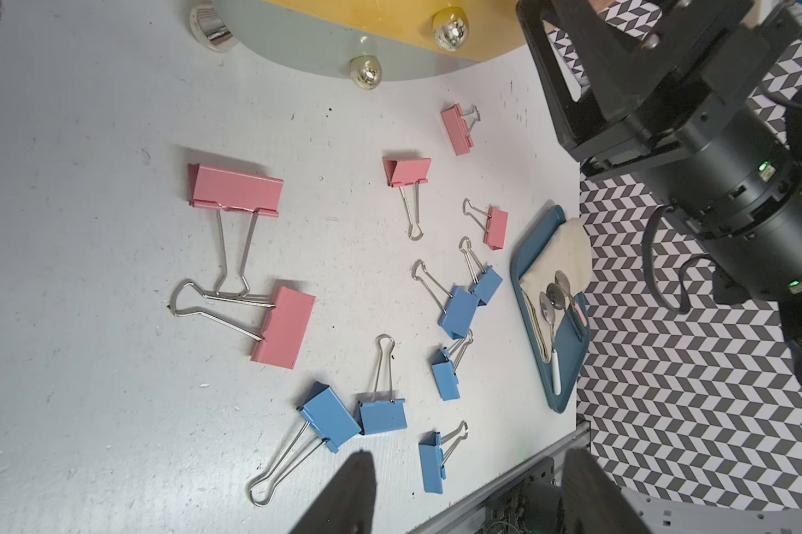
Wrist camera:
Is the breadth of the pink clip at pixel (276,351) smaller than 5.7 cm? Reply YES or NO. YES
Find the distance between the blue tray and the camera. approximately 73.0 cm
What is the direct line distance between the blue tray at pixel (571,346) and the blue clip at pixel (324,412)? approximately 56.1 cm
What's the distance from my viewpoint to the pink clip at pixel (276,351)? approximately 26.3 cm
